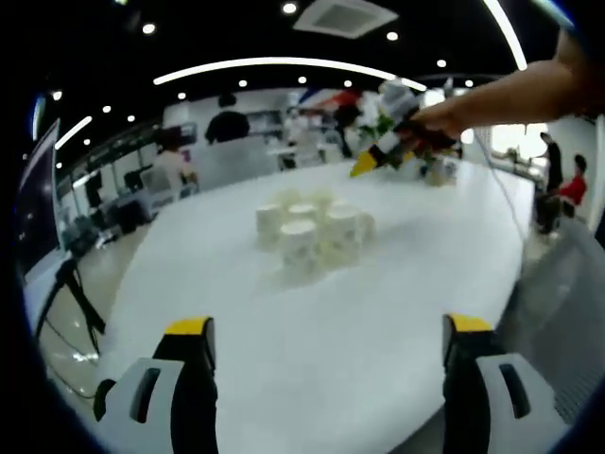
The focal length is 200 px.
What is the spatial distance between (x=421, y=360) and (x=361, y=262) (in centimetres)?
19.4

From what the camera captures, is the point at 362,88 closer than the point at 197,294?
No

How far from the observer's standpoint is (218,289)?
0.289 metres

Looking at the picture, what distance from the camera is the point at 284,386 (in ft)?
0.509

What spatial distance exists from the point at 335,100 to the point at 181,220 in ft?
18.618

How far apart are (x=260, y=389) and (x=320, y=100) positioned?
232.21 inches

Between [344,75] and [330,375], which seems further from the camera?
[344,75]

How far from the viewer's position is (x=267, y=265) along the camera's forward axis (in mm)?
344

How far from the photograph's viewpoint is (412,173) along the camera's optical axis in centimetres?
78.7

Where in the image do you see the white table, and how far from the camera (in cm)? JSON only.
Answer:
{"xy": [397, 284], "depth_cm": 27.6}

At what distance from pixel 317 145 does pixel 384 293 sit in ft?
9.966

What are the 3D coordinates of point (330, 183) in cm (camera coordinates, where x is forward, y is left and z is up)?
(83.5, -3.1, 21.0)

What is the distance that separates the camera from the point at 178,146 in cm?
209.1

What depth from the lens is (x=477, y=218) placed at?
44.3 cm

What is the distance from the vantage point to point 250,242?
0.421 metres

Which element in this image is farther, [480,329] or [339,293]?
[339,293]

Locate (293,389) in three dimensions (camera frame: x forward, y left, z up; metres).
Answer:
(0.152, 0.029, -0.153)

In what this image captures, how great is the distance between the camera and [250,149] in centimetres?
105.2
